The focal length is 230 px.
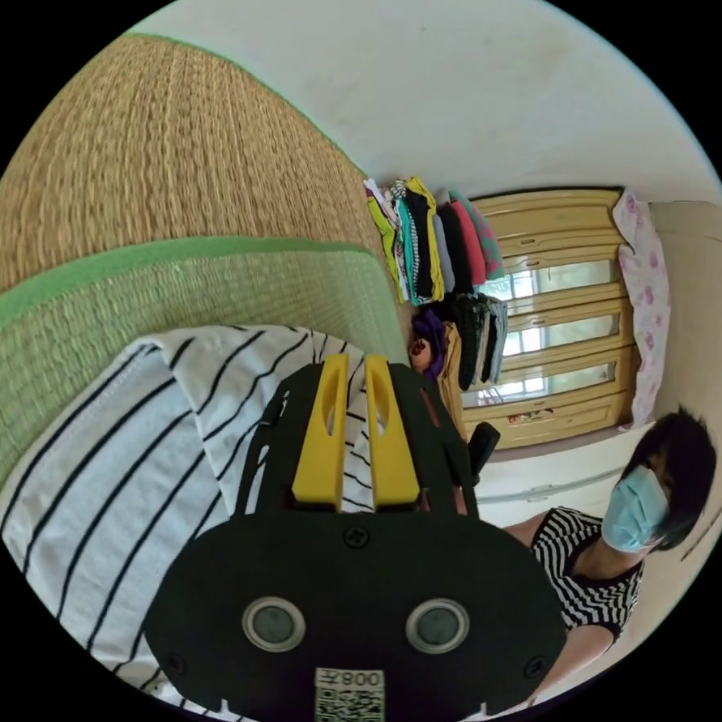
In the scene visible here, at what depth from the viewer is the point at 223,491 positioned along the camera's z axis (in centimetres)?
11.9

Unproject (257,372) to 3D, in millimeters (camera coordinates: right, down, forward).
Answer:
(-75, 8, 155)

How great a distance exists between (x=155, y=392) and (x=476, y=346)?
3.951 feet

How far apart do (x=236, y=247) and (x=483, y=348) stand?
118.7 centimetres

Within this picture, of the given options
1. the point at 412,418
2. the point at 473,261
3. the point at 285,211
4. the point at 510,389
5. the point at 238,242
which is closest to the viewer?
the point at 412,418

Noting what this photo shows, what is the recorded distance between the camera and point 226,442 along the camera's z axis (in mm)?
127

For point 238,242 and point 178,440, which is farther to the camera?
point 238,242

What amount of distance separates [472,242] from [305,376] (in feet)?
3.81

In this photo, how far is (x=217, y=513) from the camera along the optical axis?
0.11 meters

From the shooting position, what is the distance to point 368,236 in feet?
1.77

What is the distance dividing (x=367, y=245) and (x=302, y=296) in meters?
0.35

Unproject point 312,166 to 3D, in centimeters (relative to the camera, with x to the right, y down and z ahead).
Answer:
(-8.2, -33.5, 30.5)

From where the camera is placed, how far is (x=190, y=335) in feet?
0.35

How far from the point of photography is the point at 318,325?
0.884 ft

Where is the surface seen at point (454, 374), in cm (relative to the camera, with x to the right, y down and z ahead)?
(33.4, 4.7, 77.0)

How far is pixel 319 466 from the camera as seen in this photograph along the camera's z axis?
0.07m

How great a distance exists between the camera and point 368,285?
1.481 ft

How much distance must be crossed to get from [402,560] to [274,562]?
1.20 inches

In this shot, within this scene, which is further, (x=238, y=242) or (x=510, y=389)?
(x=510, y=389)

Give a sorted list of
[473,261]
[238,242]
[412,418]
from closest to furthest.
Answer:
[412,418]
[238,242]
[473,261]

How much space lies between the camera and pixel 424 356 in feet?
2.21

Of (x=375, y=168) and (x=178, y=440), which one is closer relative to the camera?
(x=178, y=440)
